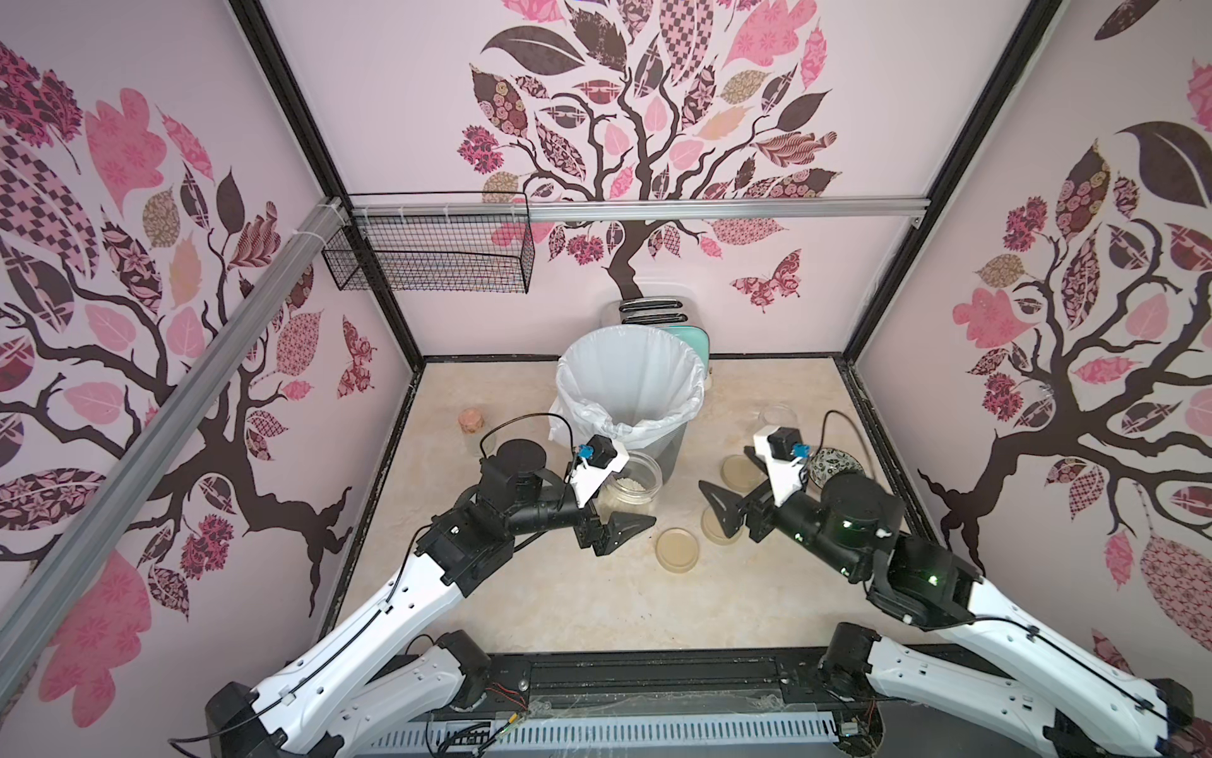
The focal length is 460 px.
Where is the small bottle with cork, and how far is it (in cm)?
(470, 419), 96.7 cm
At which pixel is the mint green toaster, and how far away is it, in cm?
(680, 316), 107.5 cm
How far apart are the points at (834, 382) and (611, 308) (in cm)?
61.0
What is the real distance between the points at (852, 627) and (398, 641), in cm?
61.9
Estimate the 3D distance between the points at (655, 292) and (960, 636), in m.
0.89
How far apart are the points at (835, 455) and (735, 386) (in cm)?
29.6
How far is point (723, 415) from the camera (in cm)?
112.6
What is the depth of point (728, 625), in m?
0.82
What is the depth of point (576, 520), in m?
0.59
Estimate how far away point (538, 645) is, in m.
0.80
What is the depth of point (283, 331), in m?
0.78
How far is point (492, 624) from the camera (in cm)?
82.1
